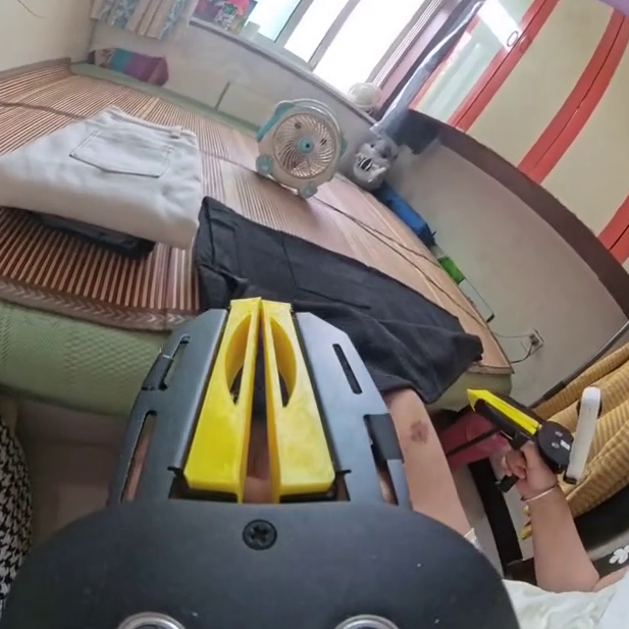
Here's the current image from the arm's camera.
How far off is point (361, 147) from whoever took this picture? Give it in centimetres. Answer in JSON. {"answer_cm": 216.5}
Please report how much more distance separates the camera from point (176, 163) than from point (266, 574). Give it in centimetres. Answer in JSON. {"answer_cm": 38.9}
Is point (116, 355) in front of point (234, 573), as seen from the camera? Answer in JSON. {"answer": false}
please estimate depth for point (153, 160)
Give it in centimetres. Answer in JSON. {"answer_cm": 40.0}
